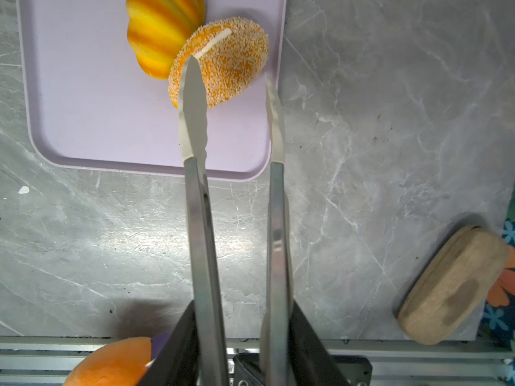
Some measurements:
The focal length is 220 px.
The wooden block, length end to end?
160 millimetres

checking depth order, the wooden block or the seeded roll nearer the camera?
the seeded roll

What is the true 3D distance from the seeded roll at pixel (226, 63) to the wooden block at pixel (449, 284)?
352 millimetres

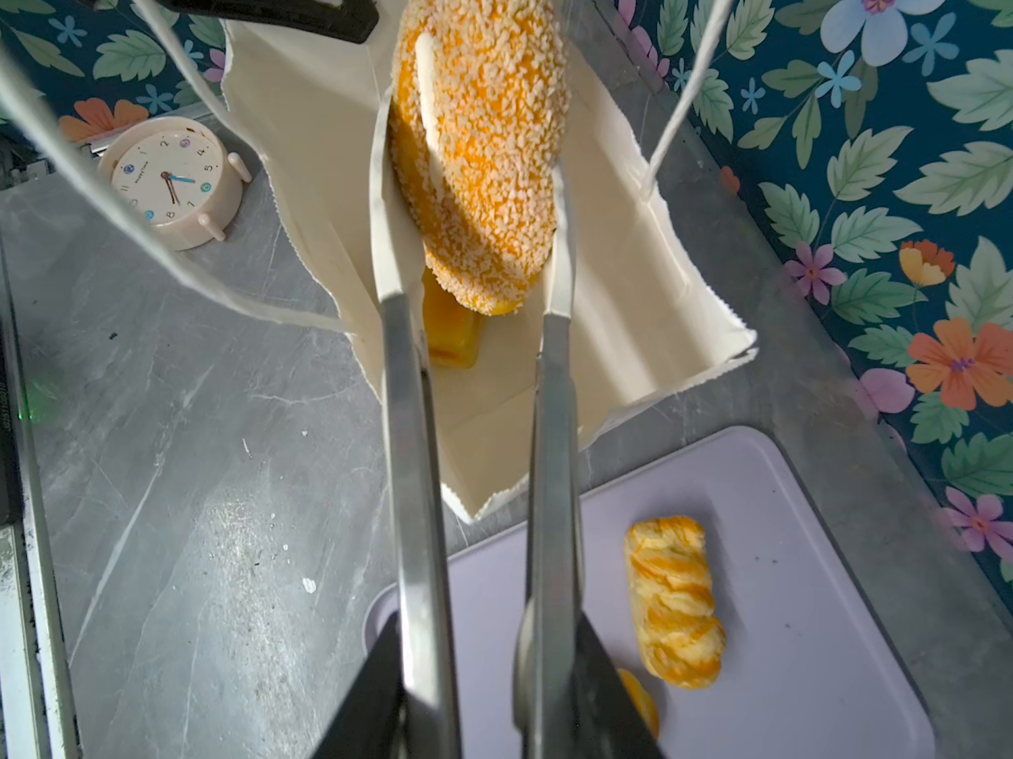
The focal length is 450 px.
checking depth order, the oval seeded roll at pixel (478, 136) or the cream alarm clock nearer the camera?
the oval seeded roll

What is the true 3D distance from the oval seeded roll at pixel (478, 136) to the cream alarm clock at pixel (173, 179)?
469 millimetres

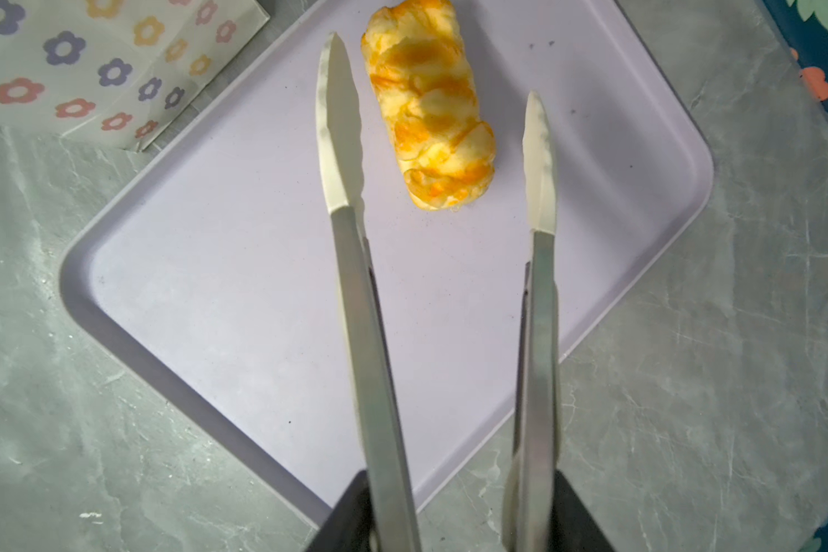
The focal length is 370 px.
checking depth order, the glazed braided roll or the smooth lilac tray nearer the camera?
the glazed braided roll

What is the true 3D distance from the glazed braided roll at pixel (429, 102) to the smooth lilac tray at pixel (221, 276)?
166 millimetres

